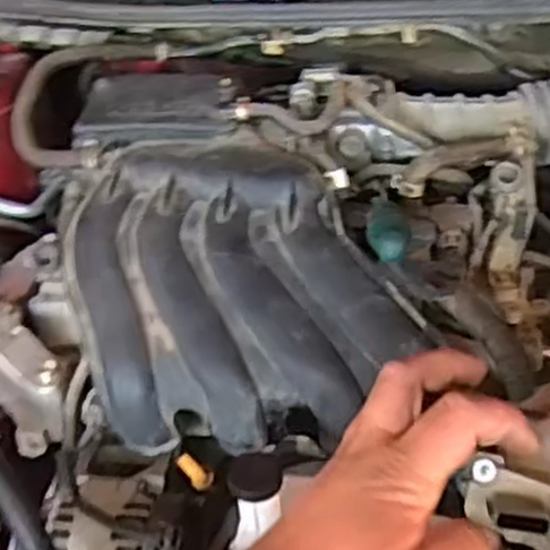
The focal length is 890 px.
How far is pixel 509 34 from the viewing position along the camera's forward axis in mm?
832

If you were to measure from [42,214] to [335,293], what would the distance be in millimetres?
421

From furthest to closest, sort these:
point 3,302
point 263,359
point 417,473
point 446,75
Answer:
point 446,75
point 3,302
point 263,359
point 417,473

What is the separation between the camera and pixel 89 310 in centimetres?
73.5

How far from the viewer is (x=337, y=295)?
70.5 cm

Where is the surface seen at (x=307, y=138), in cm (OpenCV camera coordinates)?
(2.9, -12.2, 79.6)

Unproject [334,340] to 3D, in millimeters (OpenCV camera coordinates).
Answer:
(47, 51, 694)

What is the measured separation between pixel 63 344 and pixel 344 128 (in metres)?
0.336

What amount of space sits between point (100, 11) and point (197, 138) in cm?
14.8

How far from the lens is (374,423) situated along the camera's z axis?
433mm

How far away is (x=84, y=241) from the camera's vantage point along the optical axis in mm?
766

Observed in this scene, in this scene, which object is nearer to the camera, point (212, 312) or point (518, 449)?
point (518, 449)

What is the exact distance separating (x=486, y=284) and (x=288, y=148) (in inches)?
8.34

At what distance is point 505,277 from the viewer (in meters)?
0.752

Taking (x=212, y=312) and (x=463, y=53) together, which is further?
(x=463, y=53)

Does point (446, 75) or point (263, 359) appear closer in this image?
point (263, 359)

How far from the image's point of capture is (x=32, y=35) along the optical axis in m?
0.952

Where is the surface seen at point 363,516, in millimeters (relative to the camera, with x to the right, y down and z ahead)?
(40, 107, 395)

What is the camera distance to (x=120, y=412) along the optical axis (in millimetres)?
726

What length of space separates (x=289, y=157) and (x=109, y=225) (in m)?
0.166

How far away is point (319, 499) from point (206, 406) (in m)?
0.318

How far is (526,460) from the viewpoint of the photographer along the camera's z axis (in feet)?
1.373

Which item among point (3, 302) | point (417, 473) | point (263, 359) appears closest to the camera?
point (417, 473)
